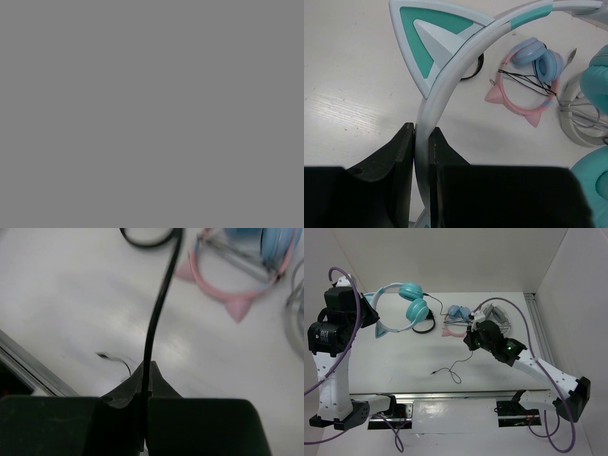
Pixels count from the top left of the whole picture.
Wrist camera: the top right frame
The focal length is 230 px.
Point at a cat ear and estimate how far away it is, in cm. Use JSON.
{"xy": [431, 38], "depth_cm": 10.6}
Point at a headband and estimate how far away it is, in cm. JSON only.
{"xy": [478, 33], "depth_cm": 10.8}
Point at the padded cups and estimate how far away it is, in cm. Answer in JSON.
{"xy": [603, 84], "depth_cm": 14.3}
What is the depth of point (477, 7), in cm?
64.8
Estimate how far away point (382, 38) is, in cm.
56.9
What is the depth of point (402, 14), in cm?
10.4
